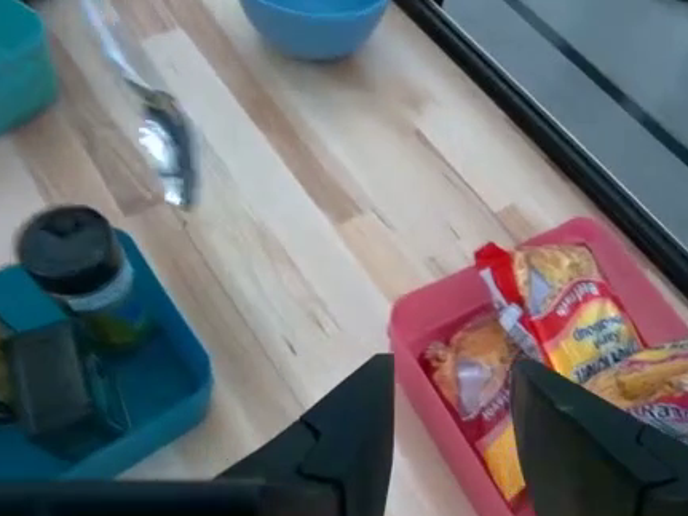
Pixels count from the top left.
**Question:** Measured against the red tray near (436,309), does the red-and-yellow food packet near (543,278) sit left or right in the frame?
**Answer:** Right.

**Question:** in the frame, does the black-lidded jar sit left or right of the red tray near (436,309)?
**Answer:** Left.

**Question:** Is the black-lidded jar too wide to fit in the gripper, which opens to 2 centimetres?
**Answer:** Yes.

